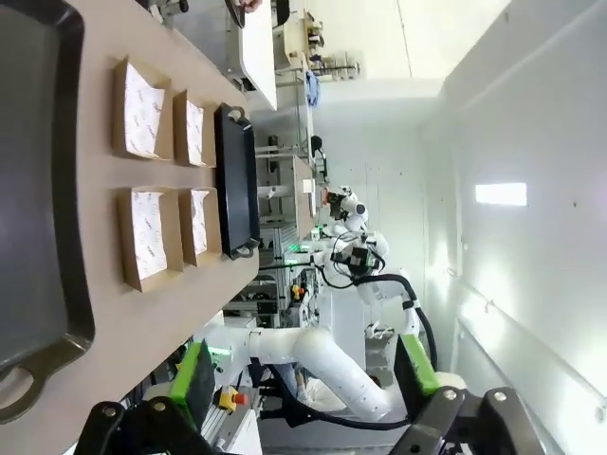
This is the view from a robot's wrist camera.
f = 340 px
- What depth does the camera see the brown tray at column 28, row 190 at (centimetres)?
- The distance between the lens and the brown tray at column 28, row 190 is 26.1 centimetres.
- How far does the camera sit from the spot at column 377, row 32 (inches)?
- The camera is separated from the spot at column 377, row 32 by 166.1 inches.
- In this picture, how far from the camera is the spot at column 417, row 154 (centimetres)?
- From the lens, the spot at column 417, row 154 is about 456.9 centimetres away.
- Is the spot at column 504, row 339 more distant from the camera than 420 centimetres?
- no
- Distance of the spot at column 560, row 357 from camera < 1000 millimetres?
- no
